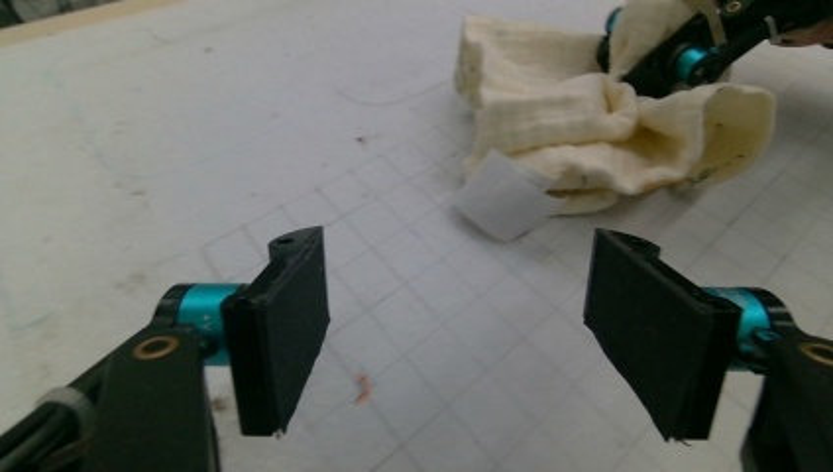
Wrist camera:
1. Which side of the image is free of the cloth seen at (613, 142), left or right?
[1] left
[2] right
[1]
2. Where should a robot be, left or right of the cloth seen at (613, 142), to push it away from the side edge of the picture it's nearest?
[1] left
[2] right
[2]
